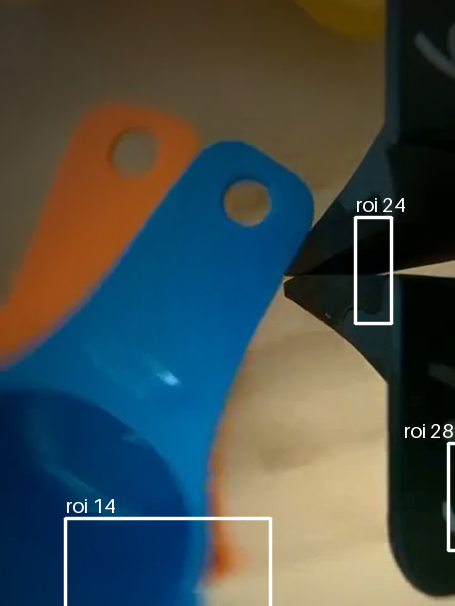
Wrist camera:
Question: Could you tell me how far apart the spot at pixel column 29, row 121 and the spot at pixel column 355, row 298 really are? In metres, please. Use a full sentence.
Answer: Taking depth into account, the spot at pixel column 29, row 121 and the spot at pixel column 355, row 298 are 0.122 m apart.

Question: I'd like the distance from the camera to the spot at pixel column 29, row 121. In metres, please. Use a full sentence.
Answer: The distance between the lens and the spot at pixel column 29, row 121 is 0.133 m.

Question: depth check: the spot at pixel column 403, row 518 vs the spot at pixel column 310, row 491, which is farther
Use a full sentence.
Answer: Checking the spot at pixel column 403, row 518 against the spot at pixel column 310, row 491, the farther from the camera turns out to be the spot at pixel column 310, row 491.

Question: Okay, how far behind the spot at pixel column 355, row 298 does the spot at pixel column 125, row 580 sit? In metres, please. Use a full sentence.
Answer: The distance from the camera to the spot at pixel column 125, row 580 exceeds that to the spot at pixel column 355, row 298 by 0.052 m.

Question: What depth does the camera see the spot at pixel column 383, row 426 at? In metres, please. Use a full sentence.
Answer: The distance between the lens and the spot at pixel column 383, row 426 is 0.147 m.

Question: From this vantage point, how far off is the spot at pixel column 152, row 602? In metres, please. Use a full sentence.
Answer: Measured from the camera, the spot at pixel column 152, row 602 is 0.109 m away.

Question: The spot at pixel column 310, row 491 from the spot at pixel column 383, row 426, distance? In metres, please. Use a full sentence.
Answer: The actual distance between the spot at pixel column 310, row 491 and the spot at pixel column 383, row 426 is close to 0.039 m.

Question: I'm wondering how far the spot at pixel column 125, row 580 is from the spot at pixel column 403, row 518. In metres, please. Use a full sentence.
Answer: A string stretched from the spot at pixel column 403, row 518 to the spot at pixel column 125, row 580 would measure 0.115 m.

